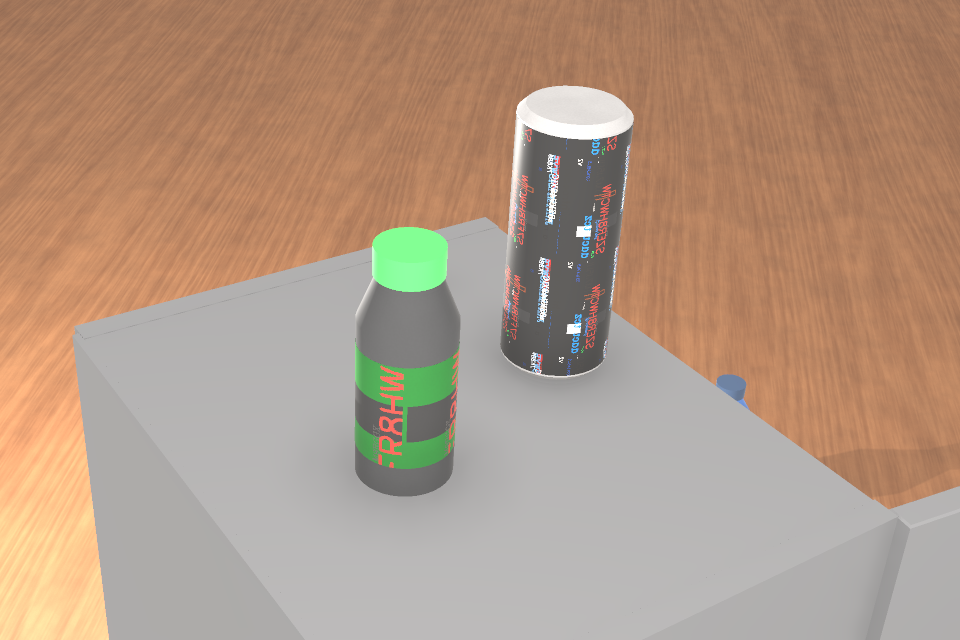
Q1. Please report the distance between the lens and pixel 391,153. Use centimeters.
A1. 220.4 centimetres

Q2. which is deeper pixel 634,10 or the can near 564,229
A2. pixel 634,10

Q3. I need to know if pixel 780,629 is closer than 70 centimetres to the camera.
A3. yes

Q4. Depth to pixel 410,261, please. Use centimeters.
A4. 54.4 centimetres

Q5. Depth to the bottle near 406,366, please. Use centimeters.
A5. 56.0 centimetres

